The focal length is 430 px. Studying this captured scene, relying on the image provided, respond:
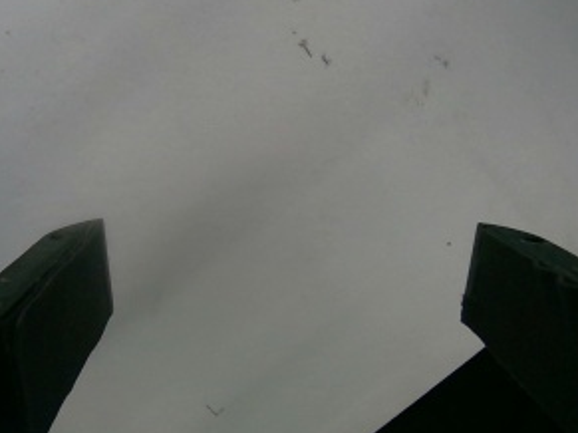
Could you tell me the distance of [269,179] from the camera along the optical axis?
0.184m

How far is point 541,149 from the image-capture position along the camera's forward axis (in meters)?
0.209

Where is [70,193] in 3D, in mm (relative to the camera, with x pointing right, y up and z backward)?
(-90, 9, -167)

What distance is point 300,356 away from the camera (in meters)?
0.199

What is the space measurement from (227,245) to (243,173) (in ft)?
0.103

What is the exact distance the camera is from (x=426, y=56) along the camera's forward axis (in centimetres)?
19.0

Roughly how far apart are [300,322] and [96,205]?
10.3 cm

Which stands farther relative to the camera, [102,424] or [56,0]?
[102,424]

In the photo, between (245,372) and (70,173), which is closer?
(70,173)

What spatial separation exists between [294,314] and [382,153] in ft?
0.265

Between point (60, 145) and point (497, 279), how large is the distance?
158 millimetres

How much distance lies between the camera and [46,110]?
161 mm

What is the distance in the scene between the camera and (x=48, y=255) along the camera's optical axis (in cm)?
7.8

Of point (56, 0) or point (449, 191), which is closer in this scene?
point (56, 0)

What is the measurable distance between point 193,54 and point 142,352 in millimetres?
129

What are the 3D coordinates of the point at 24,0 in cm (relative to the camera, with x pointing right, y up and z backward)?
(-10.2, 8.3, -15.3)

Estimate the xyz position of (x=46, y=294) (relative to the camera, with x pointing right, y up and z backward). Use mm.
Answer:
(-41, -13, -68)

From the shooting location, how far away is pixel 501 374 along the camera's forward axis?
22.4 centimetres

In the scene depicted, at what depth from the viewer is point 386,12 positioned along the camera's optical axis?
0.184 m

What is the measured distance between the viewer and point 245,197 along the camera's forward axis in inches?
7.20

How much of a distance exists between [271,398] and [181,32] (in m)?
0.164
